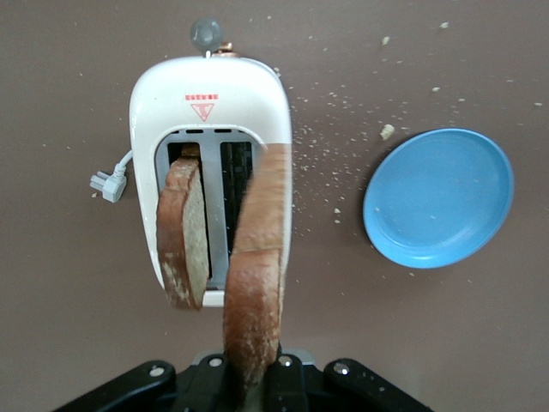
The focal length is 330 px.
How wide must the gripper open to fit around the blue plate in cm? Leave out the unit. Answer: 19.6
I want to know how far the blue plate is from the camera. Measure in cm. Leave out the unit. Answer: 45.4
